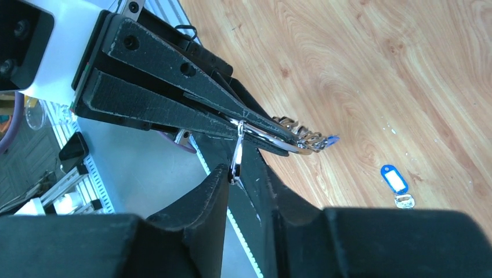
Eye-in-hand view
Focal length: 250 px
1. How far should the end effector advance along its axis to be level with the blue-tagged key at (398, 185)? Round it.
10cm
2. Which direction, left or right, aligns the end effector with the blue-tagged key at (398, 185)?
right
